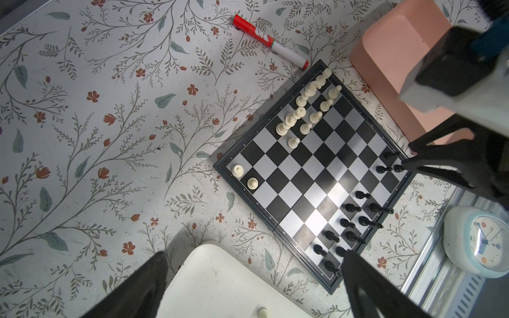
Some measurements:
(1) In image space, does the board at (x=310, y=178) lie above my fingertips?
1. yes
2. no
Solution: 1
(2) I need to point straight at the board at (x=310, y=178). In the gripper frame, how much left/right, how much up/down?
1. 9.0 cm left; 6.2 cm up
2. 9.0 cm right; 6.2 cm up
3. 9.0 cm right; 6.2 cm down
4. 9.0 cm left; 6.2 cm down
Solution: 3
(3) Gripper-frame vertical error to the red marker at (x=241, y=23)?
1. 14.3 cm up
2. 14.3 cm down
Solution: 1
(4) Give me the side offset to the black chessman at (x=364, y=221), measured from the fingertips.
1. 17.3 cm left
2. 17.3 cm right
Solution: 2
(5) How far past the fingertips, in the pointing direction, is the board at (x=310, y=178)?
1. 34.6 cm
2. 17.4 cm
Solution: 2
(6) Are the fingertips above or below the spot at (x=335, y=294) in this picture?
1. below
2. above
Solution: 2
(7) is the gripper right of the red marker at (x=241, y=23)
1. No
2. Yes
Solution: 2
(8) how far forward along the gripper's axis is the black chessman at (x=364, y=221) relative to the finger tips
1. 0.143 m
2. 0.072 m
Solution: 1
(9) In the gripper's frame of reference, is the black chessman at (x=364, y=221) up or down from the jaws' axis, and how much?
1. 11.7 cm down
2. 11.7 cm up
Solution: 1
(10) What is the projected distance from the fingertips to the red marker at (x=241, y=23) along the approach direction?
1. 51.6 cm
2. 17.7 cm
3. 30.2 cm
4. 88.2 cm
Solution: 3
